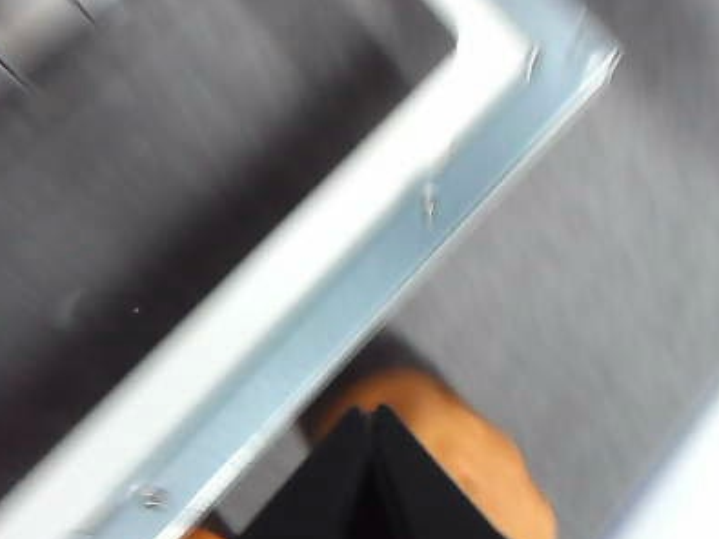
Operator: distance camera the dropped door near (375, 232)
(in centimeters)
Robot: 26.4 centimetres
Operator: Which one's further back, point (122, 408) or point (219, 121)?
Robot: Point (219, 121)
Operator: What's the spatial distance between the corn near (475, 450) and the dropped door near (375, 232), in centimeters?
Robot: 8.3 centimetres
